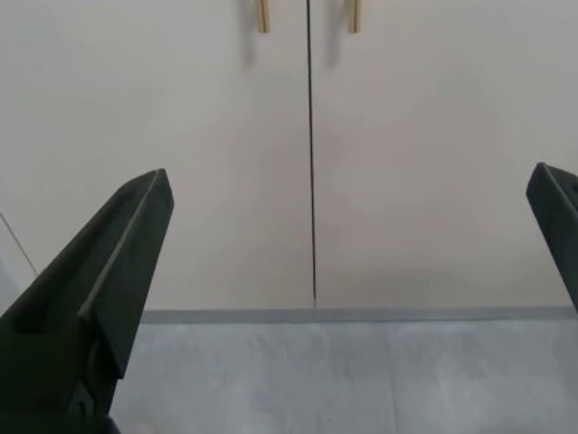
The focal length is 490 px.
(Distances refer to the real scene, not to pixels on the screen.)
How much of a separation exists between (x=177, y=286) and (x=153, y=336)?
18.0cm

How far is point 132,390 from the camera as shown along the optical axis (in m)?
0.78

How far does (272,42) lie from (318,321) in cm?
53.0

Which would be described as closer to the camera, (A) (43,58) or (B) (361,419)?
(A) (43,58)

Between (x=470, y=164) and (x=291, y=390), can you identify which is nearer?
(x=470, y=164)

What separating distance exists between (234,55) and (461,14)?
0.22 metres

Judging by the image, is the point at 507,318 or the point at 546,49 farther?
the point at 507,318

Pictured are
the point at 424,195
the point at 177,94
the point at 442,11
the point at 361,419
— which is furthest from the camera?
the point at 361,419

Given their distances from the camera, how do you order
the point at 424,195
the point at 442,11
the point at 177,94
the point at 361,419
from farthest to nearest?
the point at 361,419, the point at 424,195, the point at 177,94, the point at 442,11

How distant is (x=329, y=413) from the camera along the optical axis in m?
0.73

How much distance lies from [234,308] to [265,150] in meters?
0.30

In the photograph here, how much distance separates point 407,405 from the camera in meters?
0.74

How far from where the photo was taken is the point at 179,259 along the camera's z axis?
676mm

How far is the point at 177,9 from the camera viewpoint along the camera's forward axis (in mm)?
443

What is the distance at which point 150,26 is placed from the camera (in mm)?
455

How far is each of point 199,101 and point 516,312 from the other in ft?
2.12

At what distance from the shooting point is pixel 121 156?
1.837 feet

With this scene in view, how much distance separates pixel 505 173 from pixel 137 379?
63.2 cm

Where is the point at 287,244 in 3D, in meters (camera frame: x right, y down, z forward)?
(0.000, 0.036, 0.652)

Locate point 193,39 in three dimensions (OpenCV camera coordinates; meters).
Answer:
(-0.090, -0.169, 0.462)

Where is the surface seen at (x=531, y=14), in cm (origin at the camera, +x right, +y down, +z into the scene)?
(22.7, -19.0, 43.3)

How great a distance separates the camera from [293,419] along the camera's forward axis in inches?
28.84

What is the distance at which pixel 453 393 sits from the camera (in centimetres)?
74.5
